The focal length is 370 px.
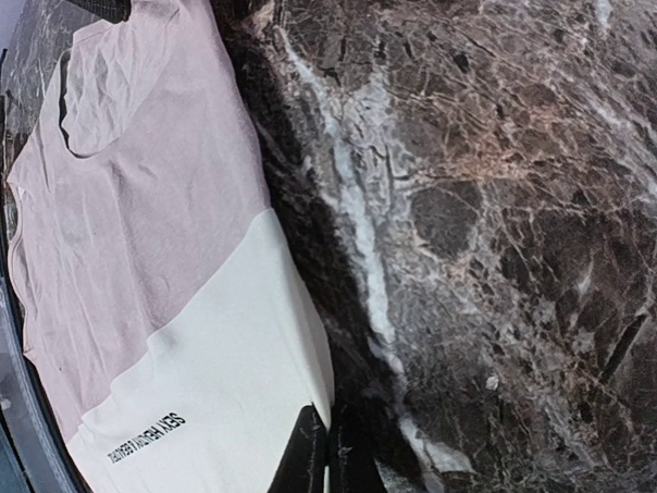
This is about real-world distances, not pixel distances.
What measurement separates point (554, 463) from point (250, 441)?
0.091m

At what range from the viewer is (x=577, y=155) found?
63 mm

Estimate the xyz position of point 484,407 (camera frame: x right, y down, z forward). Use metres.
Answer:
(0.036, 0.037, 0.075)

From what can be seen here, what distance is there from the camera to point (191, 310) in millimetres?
119

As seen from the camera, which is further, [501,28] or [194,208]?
[194,208]

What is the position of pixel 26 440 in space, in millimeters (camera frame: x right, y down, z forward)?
(-458, 293, 382)

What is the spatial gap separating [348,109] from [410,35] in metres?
0.025

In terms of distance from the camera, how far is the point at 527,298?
7.0 centimetres

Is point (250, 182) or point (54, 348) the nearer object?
point (250, 182)

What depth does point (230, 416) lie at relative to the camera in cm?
11.3

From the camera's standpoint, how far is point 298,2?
95 mm

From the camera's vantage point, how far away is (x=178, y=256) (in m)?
0.122

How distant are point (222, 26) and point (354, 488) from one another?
0.461 ft

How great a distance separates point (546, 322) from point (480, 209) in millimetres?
28

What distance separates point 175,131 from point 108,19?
50 mm

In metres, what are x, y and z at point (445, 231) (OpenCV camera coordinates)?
(0.025, -0.003, 0.079)

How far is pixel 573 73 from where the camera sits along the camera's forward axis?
0.199 feet

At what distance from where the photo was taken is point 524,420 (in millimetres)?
70

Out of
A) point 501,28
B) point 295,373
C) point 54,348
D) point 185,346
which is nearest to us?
point 501,28

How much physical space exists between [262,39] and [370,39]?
3.8 cm

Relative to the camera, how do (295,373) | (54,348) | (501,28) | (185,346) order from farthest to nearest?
(54,348), (185,346), (295,373), (501,28)

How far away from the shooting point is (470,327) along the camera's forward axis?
0.250 feet

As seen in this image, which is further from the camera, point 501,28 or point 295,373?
point 295,373
